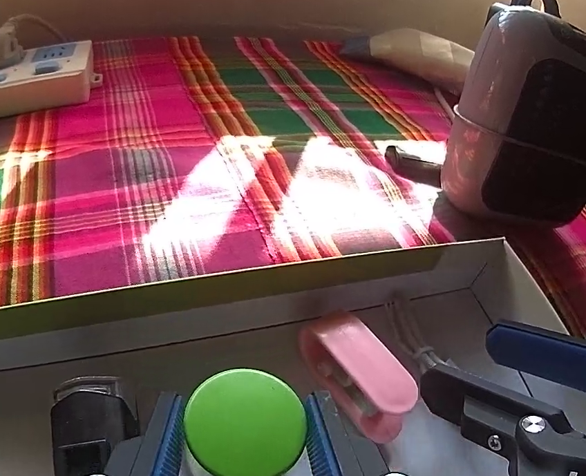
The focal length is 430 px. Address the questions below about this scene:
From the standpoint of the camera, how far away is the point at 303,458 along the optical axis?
0.127m

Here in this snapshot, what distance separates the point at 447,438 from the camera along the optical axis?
143 millimetres

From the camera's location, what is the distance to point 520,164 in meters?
0.211

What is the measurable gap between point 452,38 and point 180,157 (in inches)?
18.34

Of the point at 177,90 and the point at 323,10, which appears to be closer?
the point at 177,90

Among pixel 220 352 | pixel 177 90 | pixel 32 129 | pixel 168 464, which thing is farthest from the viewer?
pixel 177 90

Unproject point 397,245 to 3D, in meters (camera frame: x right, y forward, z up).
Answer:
(0.054, 0.215, -0.003)

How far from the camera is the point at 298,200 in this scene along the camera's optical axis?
0.224 m

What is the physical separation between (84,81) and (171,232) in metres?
0.155

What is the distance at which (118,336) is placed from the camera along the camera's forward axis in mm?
133

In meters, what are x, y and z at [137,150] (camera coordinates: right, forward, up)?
(-0.086, 0.228, 0.052)

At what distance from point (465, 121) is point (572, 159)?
0.071m

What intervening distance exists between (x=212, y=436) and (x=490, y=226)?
0.216 metres

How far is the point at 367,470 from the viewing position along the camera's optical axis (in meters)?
0.079

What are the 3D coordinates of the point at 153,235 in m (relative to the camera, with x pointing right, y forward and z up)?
(-0.062, 0.184, 0.002)

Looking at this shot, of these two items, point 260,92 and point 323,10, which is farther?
point 323,10

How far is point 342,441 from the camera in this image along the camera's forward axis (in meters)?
0.089

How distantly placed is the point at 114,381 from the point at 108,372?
0.025m

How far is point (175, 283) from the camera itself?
0.126m

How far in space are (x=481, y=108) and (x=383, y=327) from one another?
5.06 inches

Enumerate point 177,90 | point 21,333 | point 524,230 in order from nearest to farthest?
point 21,333
point 524,230
point 177,90

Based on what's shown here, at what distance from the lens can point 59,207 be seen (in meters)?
0.187

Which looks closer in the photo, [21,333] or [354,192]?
[21,333]
